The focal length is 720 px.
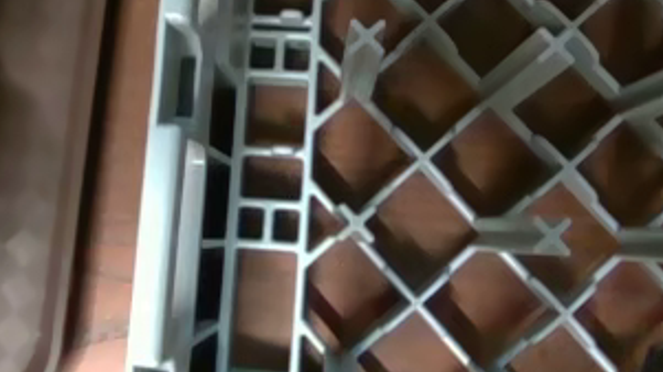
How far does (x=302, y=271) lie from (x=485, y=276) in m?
0.07

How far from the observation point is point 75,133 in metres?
0.29

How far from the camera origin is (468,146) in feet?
0.96

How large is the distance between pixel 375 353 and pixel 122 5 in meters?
0.18

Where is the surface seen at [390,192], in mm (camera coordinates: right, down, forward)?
(22, 2, 282)

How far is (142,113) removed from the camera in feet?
0.96

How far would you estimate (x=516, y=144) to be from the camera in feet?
0.96

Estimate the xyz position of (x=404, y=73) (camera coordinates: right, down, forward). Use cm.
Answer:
(2.9, -4.6, 29.4)

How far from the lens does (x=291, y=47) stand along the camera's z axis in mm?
283

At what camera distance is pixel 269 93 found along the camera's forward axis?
0.29 meters

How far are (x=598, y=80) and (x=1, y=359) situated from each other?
0.857 ft

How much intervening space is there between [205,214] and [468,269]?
0.344 feet

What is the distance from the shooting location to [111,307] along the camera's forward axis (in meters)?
0.29

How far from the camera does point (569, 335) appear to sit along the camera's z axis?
286mm

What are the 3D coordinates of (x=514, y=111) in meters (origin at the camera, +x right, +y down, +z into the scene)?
(0.072, -0.030, 0.292)

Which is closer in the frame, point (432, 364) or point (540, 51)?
point (540, 51)

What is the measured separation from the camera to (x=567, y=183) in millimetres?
277

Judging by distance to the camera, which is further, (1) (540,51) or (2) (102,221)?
(2) (102,221)

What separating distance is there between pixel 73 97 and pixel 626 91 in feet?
0.72

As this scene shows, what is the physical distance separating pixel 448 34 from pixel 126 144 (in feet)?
0.46
